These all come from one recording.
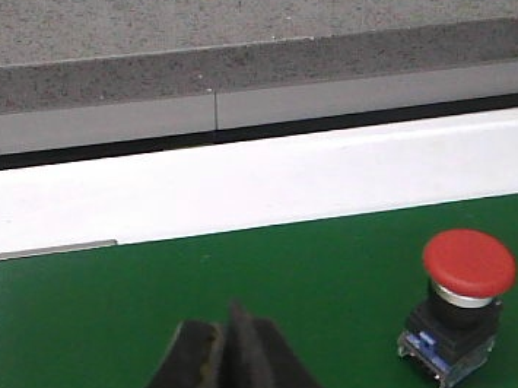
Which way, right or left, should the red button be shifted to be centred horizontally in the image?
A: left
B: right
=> A: left
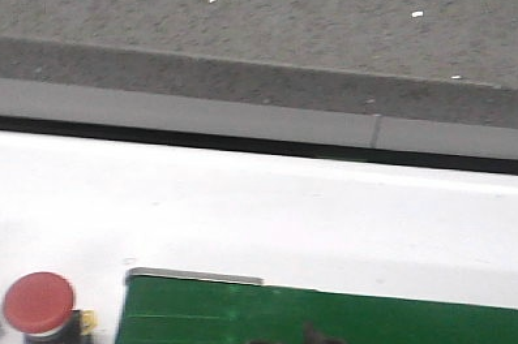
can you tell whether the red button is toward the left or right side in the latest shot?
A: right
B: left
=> B: left
